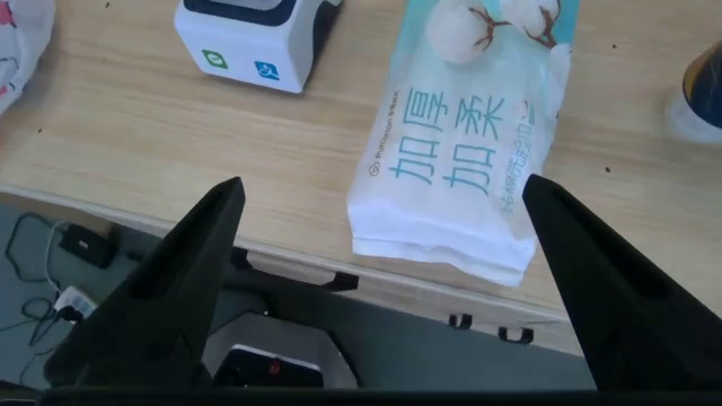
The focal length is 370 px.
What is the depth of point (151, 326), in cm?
6.9
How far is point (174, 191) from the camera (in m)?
0.294
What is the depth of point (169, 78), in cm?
32.3
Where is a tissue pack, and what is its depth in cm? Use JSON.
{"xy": [463, 147], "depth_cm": 19.8}
